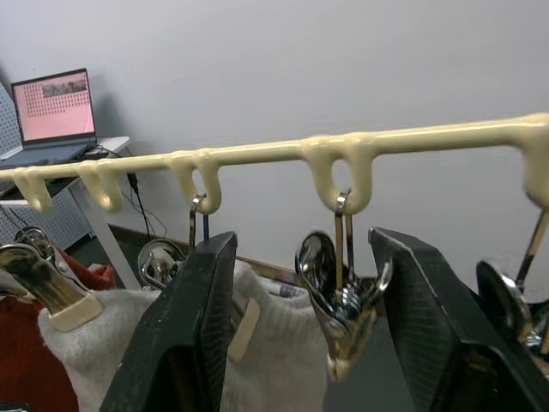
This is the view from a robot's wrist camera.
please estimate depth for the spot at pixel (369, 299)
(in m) It's roughly 0.087 m from the lens.
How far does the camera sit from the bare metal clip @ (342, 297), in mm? About 89 mm from the camera.
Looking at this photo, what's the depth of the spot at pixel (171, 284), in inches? Around 2.9 in.
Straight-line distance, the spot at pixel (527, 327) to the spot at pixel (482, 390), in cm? Just about 1.5 cm.
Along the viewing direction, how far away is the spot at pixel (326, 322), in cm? I'd say 9.0 cm.
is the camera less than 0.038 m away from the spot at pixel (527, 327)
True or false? false
